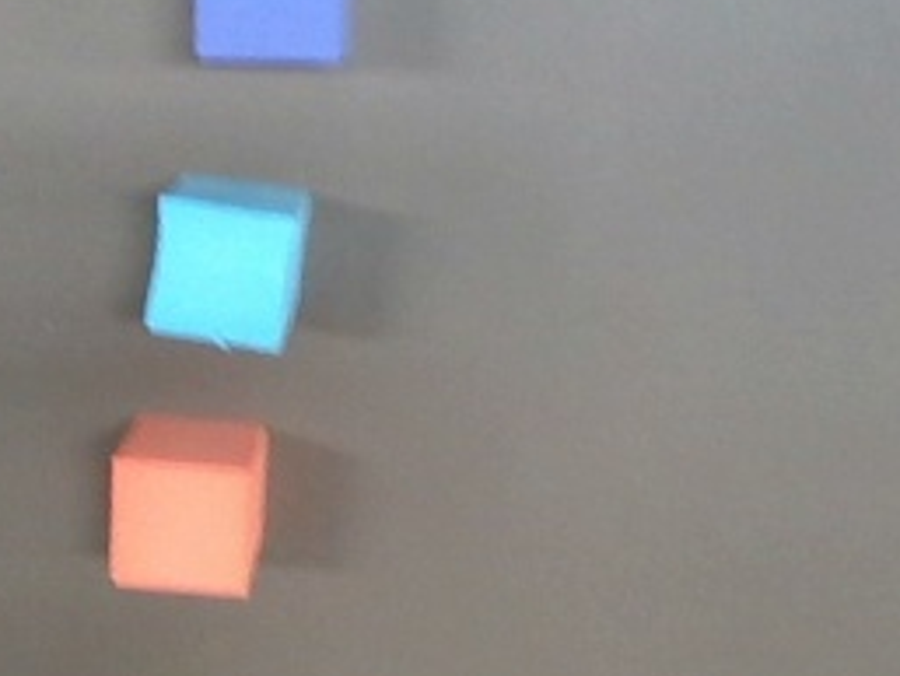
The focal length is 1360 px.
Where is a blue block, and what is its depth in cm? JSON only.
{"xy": [229, 239], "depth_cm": 58.9}
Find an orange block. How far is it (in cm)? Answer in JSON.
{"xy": [183, 471], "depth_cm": 60.5}
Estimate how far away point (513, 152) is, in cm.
62.0
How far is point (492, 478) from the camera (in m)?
0.653
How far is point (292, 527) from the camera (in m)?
0.667
